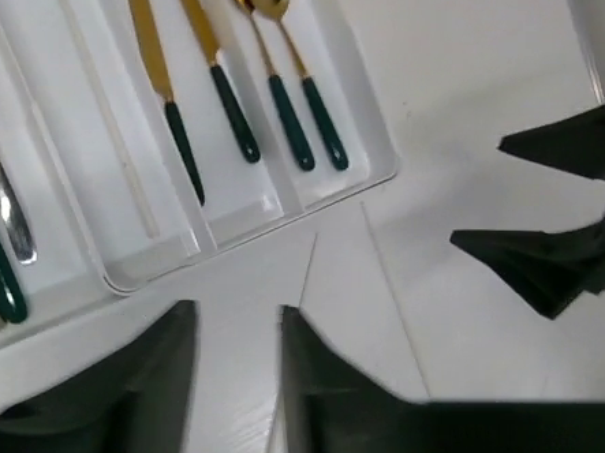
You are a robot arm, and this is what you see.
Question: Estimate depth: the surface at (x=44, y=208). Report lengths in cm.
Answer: 35.3 cm

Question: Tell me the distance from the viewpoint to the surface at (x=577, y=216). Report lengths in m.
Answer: 0.645 m

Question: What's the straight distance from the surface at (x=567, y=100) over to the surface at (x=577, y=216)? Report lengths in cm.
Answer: 13.5 cm

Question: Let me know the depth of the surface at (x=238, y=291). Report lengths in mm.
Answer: 424 mm

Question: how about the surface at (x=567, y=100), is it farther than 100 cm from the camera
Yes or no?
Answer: no

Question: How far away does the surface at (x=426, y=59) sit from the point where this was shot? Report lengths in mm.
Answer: 547 mm

